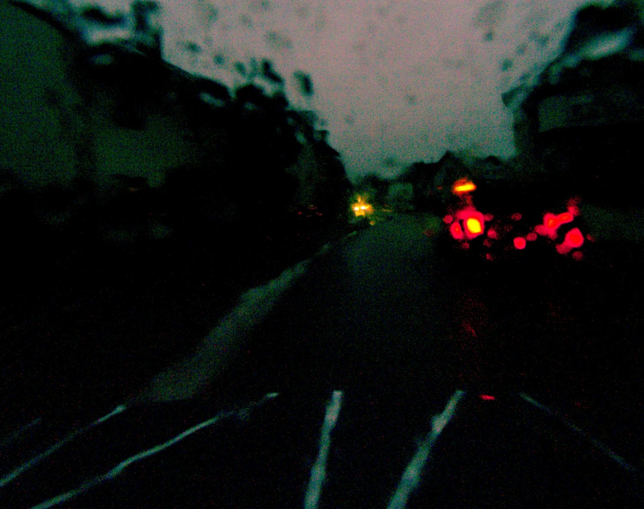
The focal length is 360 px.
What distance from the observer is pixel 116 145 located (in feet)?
34.6

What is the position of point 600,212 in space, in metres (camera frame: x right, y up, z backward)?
(8.85, 1.30, -10.90)

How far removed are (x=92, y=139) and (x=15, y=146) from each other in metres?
1.84

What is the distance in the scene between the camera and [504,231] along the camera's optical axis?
634cm

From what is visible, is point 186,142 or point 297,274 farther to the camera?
point 186,142

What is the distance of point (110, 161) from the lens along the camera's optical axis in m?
10.4

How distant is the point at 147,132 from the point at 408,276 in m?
9.53

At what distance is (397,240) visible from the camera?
16.8 metres

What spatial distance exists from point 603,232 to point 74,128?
15.4 meters

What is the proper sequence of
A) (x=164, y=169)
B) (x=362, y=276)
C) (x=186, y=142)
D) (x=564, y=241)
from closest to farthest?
(x=564, y=241) < (x=362, y=276) < (x=164, y=169) < (x=186, y=142)

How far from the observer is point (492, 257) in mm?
6483

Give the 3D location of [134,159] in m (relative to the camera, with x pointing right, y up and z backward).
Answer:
(-5.78, 2.97, -11.23)

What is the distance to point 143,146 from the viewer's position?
11581mm

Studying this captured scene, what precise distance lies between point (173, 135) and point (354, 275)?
884cm

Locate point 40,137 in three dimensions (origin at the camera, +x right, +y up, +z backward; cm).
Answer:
(-718, 301, -933)

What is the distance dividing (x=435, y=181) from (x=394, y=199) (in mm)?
21212

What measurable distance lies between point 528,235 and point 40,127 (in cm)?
1168

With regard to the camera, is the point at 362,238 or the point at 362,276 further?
the point at 362,238

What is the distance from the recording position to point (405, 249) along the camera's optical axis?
44.7 ft

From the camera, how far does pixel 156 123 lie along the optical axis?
12146mm

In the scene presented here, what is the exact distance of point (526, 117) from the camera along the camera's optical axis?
23284 mm

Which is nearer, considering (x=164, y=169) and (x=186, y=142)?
(x=164, y=169)

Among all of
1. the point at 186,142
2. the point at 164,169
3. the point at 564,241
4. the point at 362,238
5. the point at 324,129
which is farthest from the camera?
the point at 324,129
